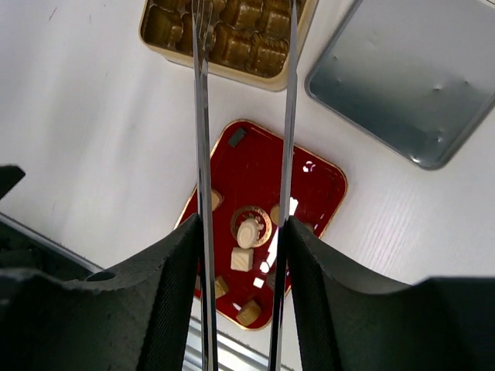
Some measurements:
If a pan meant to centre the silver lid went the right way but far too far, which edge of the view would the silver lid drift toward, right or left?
left
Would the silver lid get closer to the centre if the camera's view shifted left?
no
